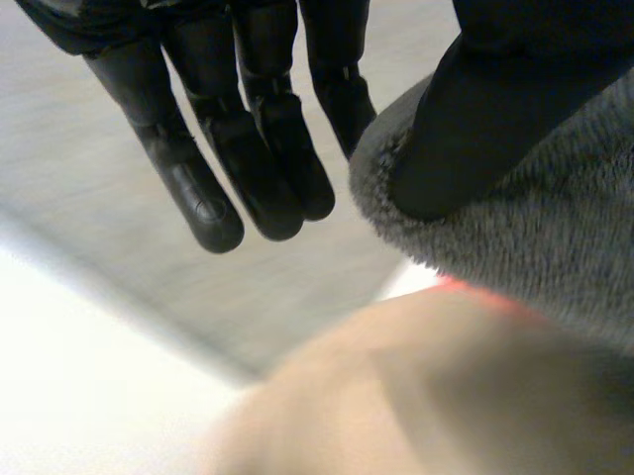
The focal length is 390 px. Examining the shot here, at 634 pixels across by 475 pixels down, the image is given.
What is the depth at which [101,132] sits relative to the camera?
0.58 m

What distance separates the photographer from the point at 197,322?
2.073 feet

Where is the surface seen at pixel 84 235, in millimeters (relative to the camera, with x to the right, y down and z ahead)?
(-362, -9, 599)

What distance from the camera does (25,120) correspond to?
1.859 ft

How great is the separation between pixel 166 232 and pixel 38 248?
177 millimetres

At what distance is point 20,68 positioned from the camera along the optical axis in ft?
1.82

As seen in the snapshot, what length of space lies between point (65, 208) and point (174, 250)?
175 mm

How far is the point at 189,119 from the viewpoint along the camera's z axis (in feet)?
1.91

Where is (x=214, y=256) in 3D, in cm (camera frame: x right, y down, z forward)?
(-16.4, 2.5, 61.6)

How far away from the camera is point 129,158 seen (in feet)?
1.92

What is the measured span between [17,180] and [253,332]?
0.43m

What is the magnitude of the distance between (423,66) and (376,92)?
0.08 m

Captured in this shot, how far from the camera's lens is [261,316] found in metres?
0.64

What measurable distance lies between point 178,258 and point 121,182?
0.472 feet

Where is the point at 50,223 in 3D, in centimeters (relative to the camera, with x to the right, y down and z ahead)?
(-41.2, -2.7, 59.3)

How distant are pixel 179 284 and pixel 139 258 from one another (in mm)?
74

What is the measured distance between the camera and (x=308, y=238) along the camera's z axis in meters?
0.62

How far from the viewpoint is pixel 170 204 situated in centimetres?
59.9
